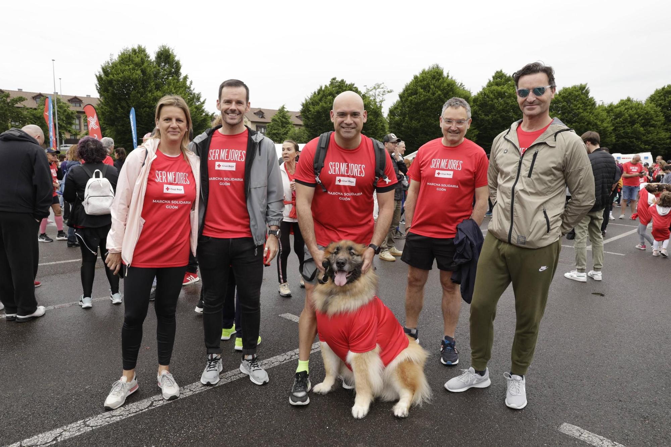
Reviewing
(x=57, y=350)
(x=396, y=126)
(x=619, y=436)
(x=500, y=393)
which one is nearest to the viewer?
(x=619, y=436)

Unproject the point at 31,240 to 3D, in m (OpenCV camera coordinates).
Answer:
(-3.62, 0.21, 4.48)

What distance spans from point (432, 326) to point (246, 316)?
2.35 meters

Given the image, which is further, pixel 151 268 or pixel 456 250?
pixel 456 250

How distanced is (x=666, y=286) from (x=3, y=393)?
871cm

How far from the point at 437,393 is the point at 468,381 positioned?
0.94 feet

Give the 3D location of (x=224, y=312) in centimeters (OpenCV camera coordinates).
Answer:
(-119, 96, 405)

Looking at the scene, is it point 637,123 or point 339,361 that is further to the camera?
point 637,123

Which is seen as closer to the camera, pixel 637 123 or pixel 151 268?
pixel 151 268

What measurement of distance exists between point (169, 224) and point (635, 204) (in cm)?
1934

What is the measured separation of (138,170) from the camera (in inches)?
109

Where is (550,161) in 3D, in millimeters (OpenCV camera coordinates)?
(1521, -442, 2664)

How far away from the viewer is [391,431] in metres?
2.62

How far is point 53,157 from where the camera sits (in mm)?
10836

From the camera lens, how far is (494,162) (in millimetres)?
3180

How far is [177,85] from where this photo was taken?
36.9 m

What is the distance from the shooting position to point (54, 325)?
439 cm

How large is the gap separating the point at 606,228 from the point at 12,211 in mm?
14351

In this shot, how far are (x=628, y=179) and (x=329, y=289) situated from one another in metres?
16.2

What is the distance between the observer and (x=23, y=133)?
14.4 feet

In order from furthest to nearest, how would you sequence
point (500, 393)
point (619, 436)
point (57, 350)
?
1. point (57, 350)
2. point (500, 393)
3. point (619, 436)

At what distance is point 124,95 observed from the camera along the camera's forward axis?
34.4 meters

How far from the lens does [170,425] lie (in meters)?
2.64
